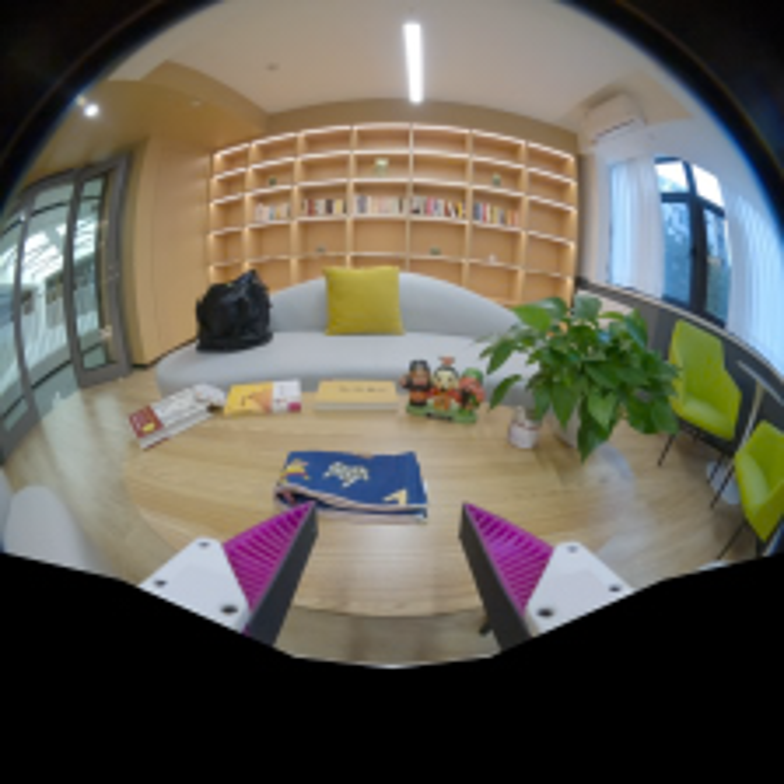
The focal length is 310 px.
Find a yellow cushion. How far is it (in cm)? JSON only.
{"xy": [358, 299], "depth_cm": 154.1}
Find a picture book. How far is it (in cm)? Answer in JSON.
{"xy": [264, 397], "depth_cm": 73.9}
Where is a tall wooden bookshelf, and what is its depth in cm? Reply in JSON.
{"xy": [495, 215], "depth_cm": 260.5}
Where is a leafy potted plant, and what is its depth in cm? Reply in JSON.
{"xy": [593, 365], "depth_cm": 45.5}
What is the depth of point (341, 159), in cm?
234.0
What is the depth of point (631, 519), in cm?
39.8
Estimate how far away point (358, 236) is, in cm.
278.4
